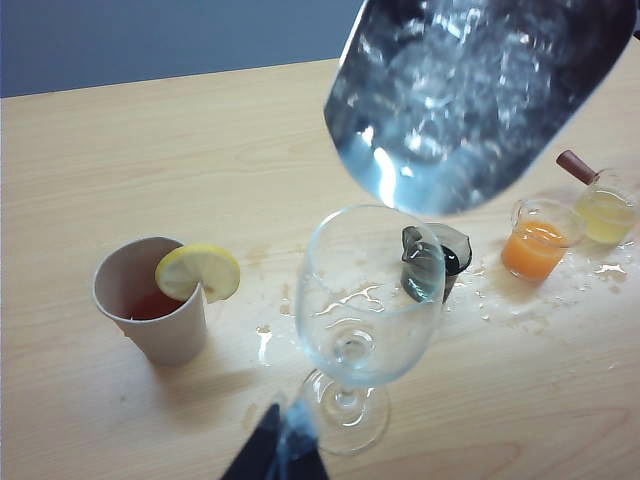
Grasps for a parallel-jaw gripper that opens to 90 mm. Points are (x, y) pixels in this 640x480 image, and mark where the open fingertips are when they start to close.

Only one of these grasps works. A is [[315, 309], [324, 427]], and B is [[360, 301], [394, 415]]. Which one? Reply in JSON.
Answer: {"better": "B", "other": "finger_hits_object"}

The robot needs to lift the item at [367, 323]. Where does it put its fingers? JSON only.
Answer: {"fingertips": [[293, 287], [422, 360]]}

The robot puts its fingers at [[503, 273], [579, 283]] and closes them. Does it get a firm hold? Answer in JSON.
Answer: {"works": false, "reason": "slips"}

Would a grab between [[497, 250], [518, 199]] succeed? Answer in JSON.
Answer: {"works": false, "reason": "slips"}

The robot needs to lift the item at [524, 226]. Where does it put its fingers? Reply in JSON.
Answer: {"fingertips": [[496, 231], [568, 269]]}

